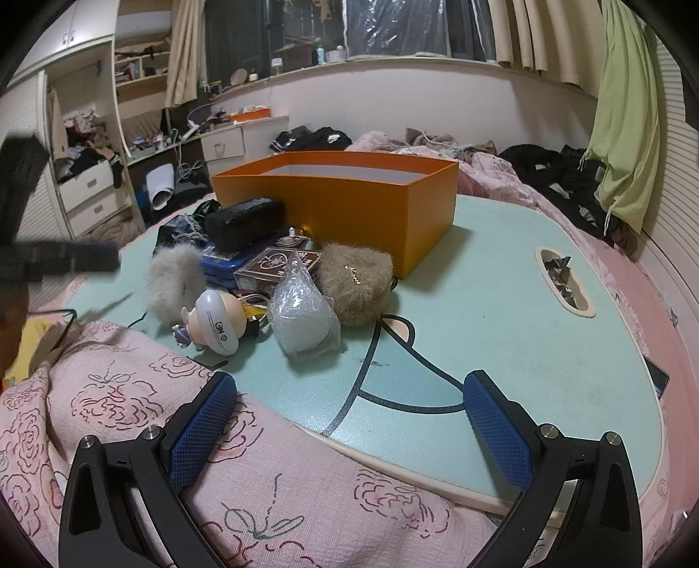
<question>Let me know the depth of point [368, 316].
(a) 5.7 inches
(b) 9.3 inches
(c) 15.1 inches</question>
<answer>(a) 5.7 inches</answer>
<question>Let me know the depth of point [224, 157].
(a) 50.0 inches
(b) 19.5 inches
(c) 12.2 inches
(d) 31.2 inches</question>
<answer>(a) 50.0 inches</answer>
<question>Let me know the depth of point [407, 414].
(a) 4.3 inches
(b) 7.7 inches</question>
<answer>(a) 4.3 inches</answer>
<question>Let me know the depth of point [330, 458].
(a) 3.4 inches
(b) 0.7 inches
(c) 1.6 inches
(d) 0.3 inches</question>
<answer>(a) 3.4 inches</answer>
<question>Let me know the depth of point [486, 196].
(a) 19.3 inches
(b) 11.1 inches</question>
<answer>(a) 19.3 inches</answer>
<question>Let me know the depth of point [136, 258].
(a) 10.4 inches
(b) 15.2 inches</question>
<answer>(a) 10.4 inches</answer>
